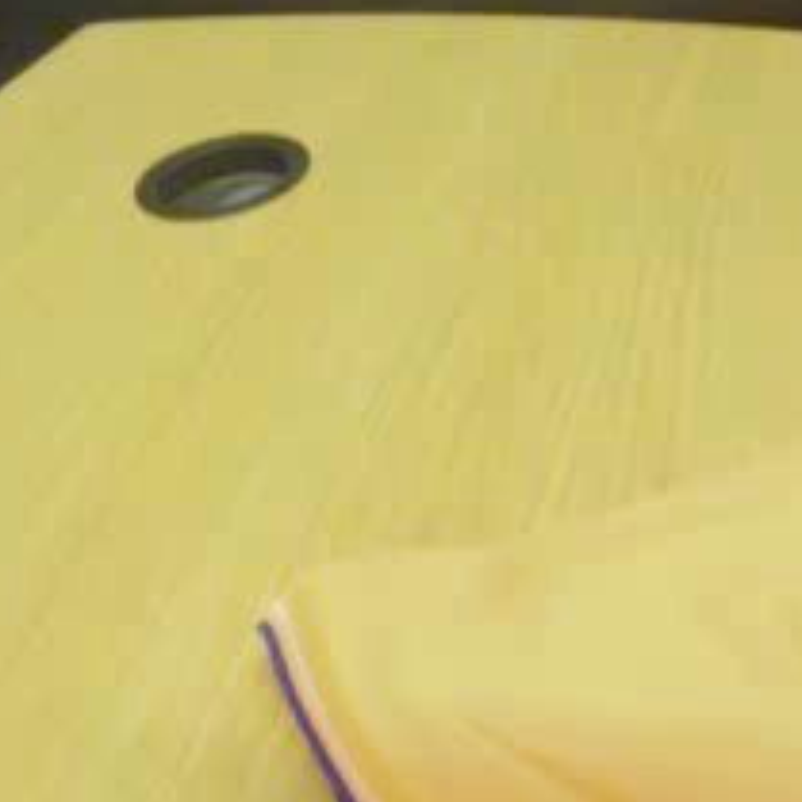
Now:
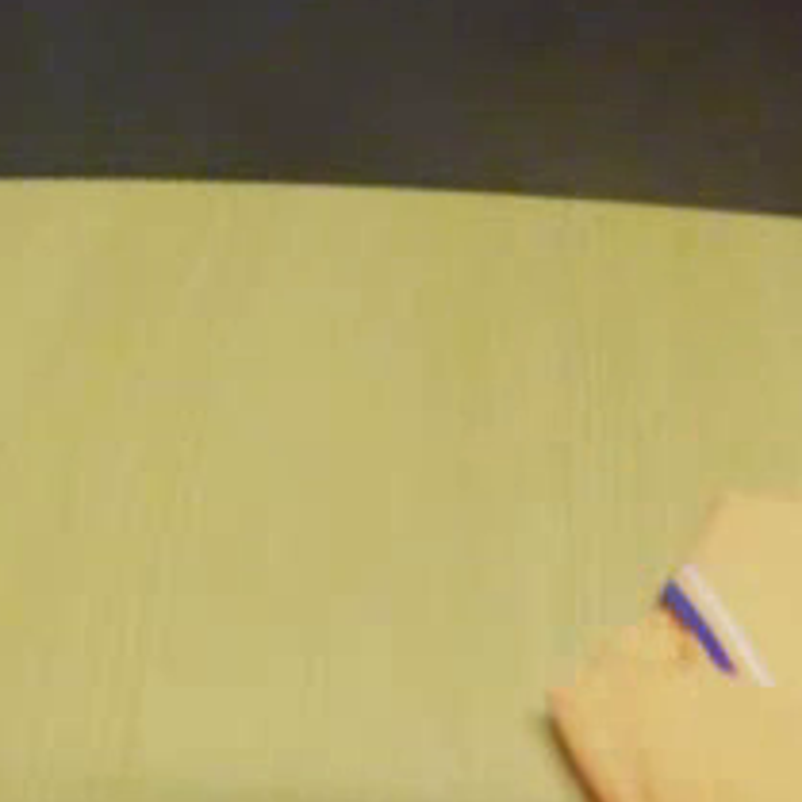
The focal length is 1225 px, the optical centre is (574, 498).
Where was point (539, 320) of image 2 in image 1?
out of view
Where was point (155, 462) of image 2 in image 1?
[664, 234]
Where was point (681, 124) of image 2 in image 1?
out of view
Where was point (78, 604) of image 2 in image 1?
[586, 349]
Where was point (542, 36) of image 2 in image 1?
out of view
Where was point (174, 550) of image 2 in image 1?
[699, 307]
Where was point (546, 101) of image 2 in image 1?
out of view
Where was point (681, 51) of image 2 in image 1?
out of view
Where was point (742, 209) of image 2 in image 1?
out of view
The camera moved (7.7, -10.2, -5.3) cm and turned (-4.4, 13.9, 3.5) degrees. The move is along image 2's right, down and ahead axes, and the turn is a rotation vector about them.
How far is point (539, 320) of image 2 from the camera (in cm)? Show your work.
In image 1: out of view, so can't triangulate
Depth by eye ~ 46.7 cm
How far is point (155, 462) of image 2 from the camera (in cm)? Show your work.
In image 1: (664, 234)
Lens distortion: too large to triangulate
Depth by eye ~ 39.9 cm
